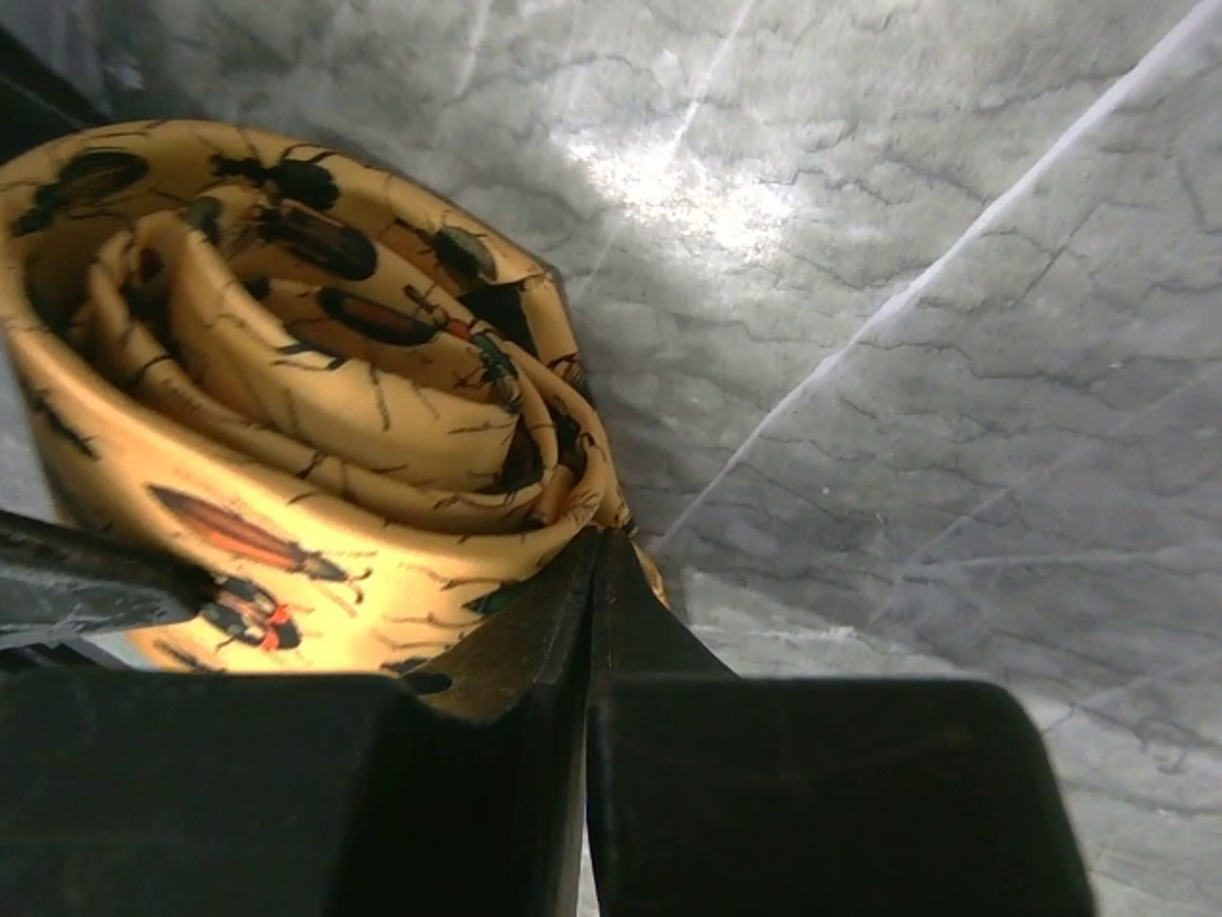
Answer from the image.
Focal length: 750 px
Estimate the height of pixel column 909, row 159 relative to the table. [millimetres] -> 0 mm
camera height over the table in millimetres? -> 110 mm
